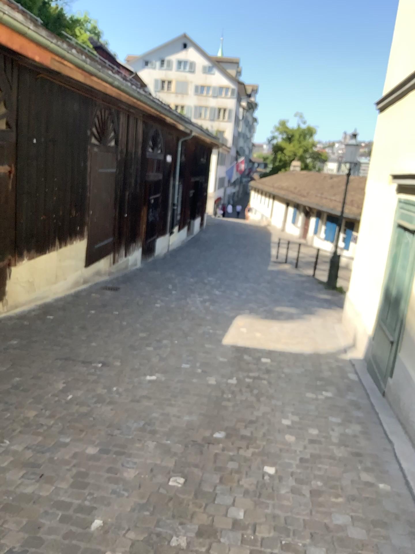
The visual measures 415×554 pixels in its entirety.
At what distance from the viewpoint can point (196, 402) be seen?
4016 mm

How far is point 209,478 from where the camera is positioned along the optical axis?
9.18 feet

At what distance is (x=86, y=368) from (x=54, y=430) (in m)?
1.38

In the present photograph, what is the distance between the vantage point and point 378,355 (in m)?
4.80

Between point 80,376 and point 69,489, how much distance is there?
1.87 metres

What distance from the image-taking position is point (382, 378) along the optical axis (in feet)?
14.9

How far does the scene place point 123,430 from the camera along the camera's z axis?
3.34 m

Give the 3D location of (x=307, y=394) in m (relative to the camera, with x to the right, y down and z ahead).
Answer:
(0.93, 1.12, 4.41)

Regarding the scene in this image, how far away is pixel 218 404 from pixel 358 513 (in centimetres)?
163

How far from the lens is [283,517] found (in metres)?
2.47

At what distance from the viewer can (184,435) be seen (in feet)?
11.0

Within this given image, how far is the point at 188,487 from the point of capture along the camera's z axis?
2686mm

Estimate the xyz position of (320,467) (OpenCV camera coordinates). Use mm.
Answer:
(732, 1259, 3055)

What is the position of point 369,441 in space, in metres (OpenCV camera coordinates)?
(1.21, 1.25, 3.50)

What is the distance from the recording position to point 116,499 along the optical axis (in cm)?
250
